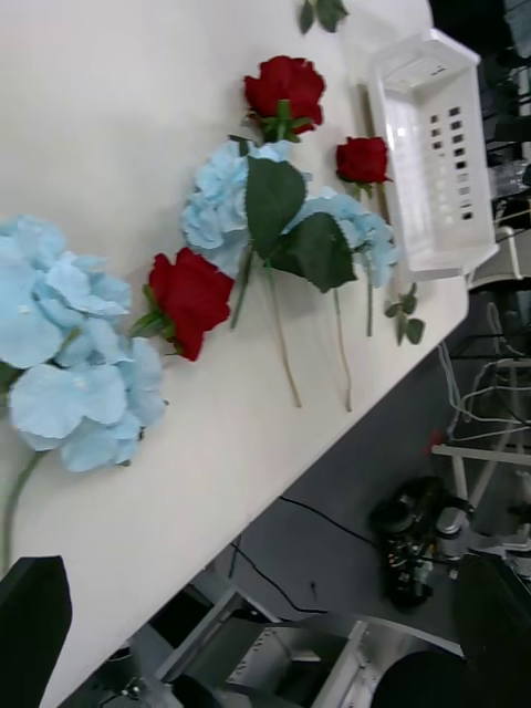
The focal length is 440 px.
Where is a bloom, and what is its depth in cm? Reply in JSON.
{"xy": [365, 160], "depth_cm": 61.4}
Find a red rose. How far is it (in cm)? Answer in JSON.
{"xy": [193, 293], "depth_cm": 35.7}
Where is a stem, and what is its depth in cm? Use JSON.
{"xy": [342, 345], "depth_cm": 64.1}
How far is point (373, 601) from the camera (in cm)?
221.0
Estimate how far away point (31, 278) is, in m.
0.243
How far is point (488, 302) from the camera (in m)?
3.779
